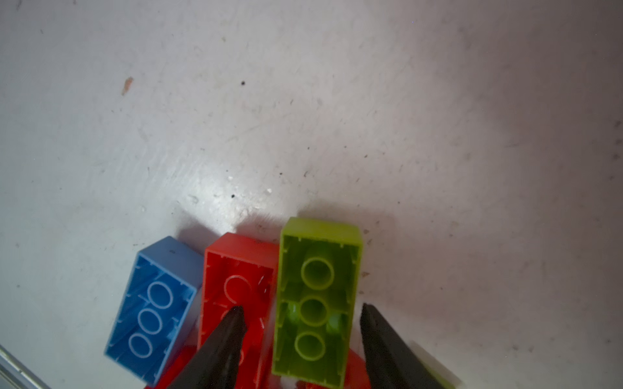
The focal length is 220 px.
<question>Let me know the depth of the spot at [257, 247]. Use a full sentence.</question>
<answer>Along the camera's viewing axis, the spot at [257, 247] is 10.4 centimeters out.</answer>
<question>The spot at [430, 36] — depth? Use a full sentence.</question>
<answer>The camera is separated from the spot at [430, 36] by 8.6 centimeters.</answer>
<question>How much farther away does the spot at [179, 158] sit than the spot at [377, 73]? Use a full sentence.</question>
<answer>Behind the spot at [377, 73], at a greater camera distance, sits the spot at [179, 158], by 2.1 centimeters.</answer>
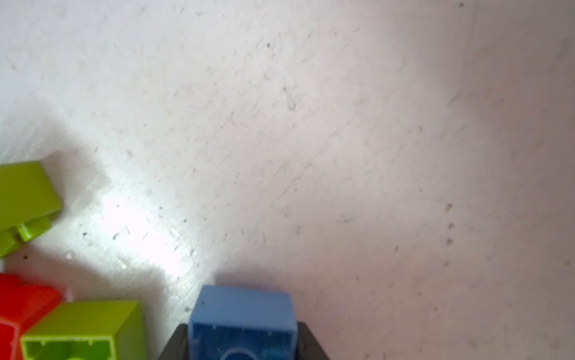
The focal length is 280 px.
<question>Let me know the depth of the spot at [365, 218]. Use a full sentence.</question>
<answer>Along the camera's viewing axis, the spot at [365, 218] is 10.3 centimeters out.</answer>
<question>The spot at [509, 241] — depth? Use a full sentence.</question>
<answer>The camera is separated from the spot at [509, 241] by 10.9 centimeters.</answer>
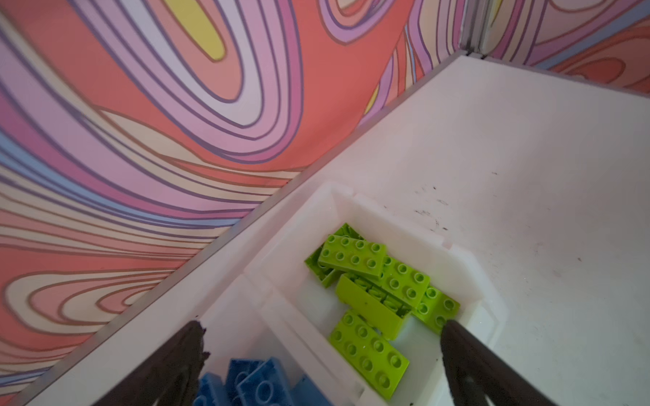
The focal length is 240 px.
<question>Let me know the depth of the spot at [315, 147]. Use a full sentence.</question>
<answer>Along the camera's viewing axis, the spot at [315, 147] is 40.8 centimeters out.</answer>
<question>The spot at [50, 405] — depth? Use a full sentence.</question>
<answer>The camera is separated from the spot at [50, 405] by 27.6 centimeters.</answer>
